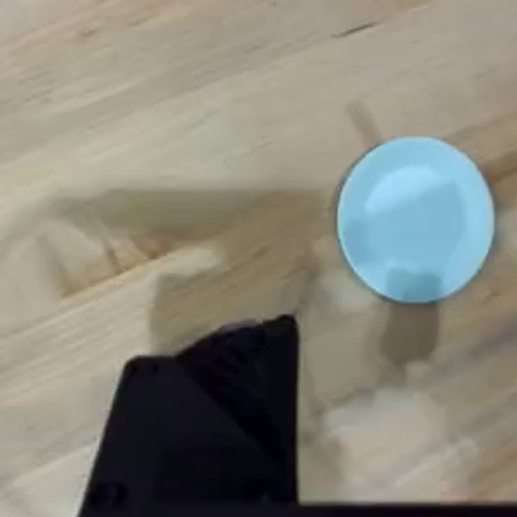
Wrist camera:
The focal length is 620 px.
Input: will need to grip the sky-blue plate, how wide is it
Round it.
Output: Roughly 12 centimetres.
Input: What is the depth value of the sky-blue plate? Round it.
Output: I'd estimate 43 centimetres.
